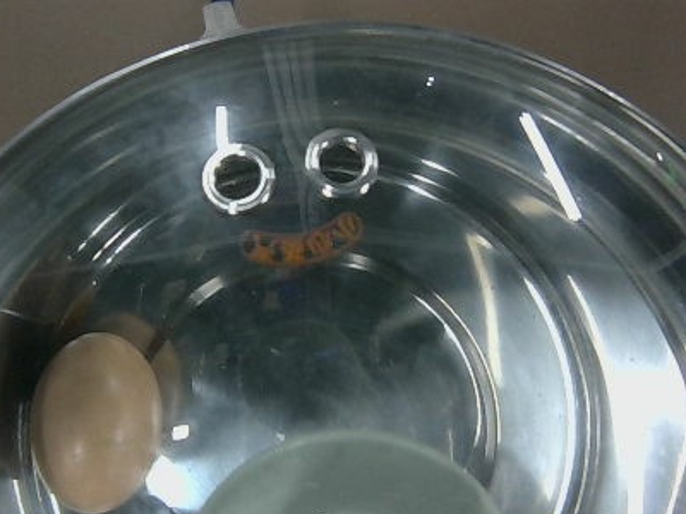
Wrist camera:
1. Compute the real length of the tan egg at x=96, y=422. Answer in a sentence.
I'd guess 5.7 cm.
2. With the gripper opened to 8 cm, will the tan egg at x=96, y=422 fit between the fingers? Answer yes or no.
yes
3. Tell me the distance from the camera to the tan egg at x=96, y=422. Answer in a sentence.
The tan egg at x=96, y=422 sits about 25.0 cm away.
